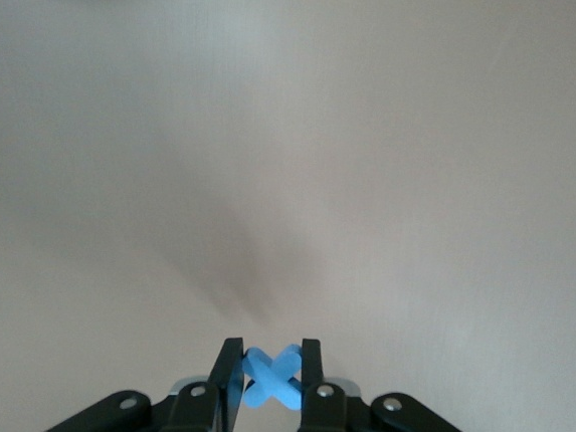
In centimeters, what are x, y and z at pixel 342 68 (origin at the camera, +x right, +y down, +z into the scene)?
(2.9, -7.8, 20.9)

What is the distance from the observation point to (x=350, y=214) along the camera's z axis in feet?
0.692

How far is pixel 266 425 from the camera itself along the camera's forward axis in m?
0.216

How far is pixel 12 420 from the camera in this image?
8.65 inches

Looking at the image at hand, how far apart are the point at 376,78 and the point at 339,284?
0.369ft

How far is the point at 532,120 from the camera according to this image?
0.206 meters

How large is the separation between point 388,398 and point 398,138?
14.0 cm

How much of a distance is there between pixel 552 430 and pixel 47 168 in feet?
1.038

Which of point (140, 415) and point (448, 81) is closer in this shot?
point (140, 415)

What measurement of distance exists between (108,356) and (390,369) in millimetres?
159

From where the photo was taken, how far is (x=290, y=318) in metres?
0.214

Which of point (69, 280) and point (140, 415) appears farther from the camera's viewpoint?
point (69, 280)

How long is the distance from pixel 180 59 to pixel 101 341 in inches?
6.34

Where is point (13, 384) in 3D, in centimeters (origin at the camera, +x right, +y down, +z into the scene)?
(-15.6, 9.6, 21.9)

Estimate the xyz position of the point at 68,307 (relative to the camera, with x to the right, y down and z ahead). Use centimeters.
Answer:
(-12.2, 5.1, 21.7)

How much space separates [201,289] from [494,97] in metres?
0.189

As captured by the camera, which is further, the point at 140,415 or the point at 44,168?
the point at 44,168

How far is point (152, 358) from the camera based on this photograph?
8.54 inches

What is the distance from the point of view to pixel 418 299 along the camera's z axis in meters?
0.211

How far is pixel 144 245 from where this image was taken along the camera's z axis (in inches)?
8.46

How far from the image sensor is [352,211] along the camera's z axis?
21.1cm
